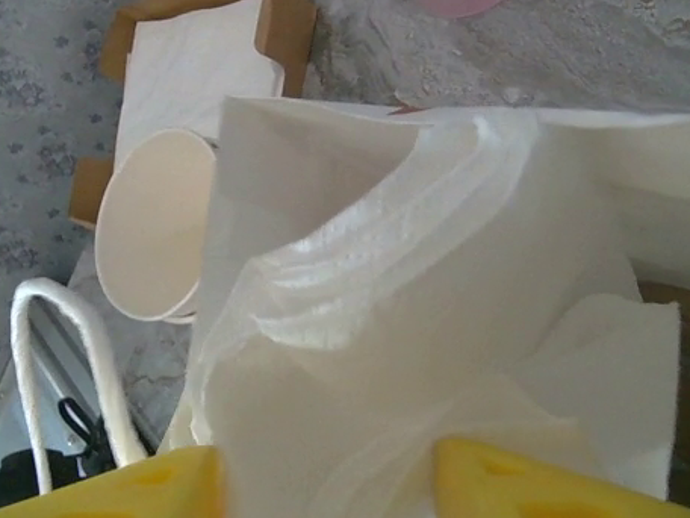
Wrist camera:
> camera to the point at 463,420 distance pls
92 mm.
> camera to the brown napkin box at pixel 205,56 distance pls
497 mm.
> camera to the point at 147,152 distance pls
279 mm.
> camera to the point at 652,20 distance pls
325 mm.
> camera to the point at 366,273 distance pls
85 mm.
